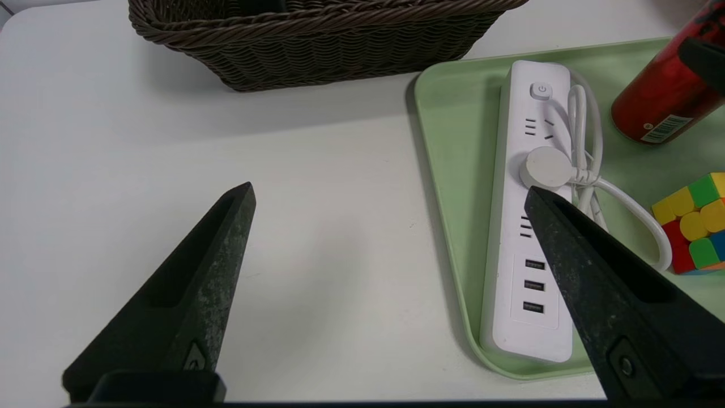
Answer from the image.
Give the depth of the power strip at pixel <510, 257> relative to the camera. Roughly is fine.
Looks like 24 centimetres.
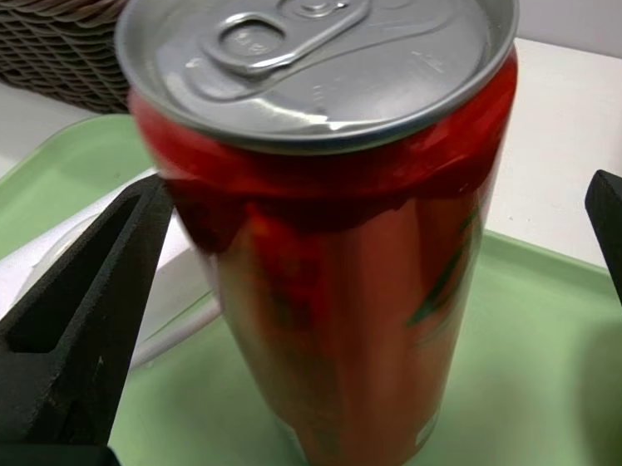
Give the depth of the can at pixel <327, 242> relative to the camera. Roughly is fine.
Looks like 7 centimetres.
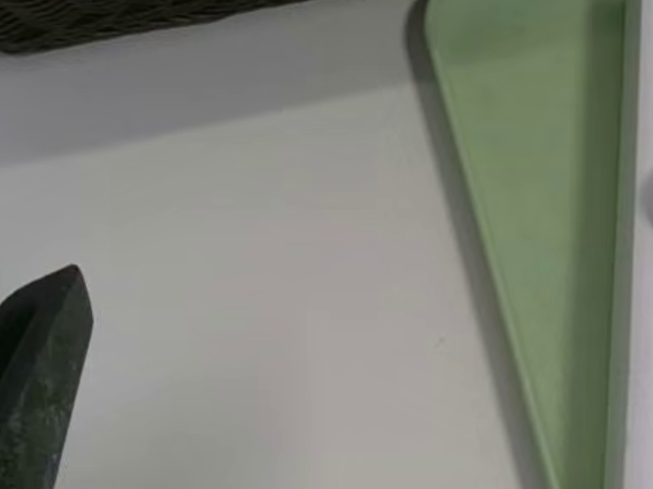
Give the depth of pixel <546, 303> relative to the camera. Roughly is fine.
Looks like 34 centimetres.
